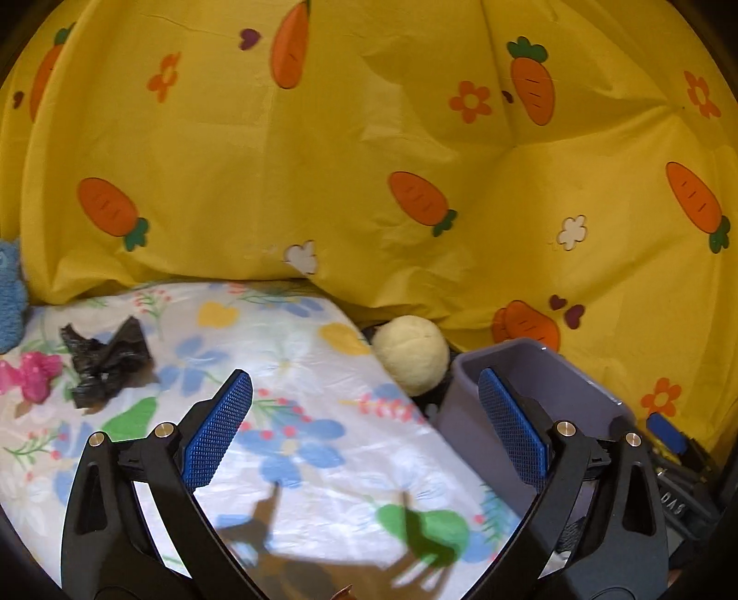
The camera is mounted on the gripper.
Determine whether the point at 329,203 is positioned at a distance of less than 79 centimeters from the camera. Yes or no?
Yes.
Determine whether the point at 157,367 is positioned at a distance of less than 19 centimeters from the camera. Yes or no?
No.
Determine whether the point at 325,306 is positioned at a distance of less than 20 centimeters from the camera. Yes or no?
No.
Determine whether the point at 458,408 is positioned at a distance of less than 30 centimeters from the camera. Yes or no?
Yes.
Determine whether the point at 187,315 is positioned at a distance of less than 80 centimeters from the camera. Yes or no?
Yes.
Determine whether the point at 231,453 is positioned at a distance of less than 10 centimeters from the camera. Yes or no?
No.
